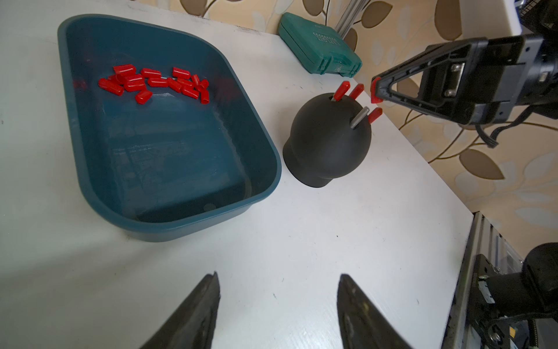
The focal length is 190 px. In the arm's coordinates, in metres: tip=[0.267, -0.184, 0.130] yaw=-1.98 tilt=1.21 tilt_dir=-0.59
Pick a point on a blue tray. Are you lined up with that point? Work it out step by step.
Blue tray: pixel (177, 161)
Spot straight below the gripper: (222, 314)
Gap right in the picture ≈ -0.081 m
Gap up in the picture ≈ 0.138 m
Picture right, in the arm's axes = (cos(yaw), sin(yaw)) = (cos(-1.98), sin(-1.98)) = (-0.398, -0.917)
Picture up, in the arm's axes = (-sin(yaw), cos(yaw)) = (0.917, -0.398)
Move = gap right × picture right + gap up × picture up = -0.081 × (-0.398, -0.917) + 0.138 × (0.917, -0.398) = (0.159, 0.019) m
New position = tip + move = (0.267, -0.184) + (0.159, 0.019) = (0.426, -0.165) m
Length of the move = √(0.159² + 0.019²) = 0.160 m
Lined up (within 0.02 m)? 0.160 ≥ 0.02, so no
